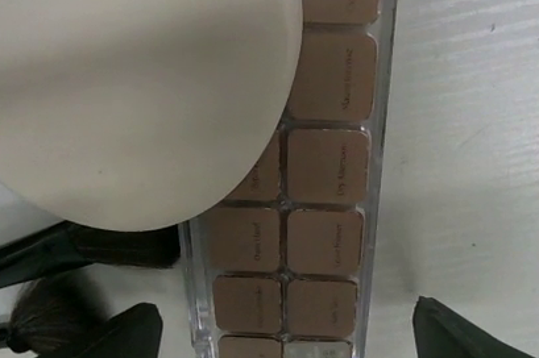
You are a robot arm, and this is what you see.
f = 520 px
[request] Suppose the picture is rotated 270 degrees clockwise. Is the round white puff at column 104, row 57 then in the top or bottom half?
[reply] Bottom
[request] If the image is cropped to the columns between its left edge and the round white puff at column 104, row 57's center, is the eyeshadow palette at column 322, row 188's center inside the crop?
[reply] No
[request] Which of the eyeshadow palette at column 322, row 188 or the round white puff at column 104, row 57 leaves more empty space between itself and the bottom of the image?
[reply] The round white puff
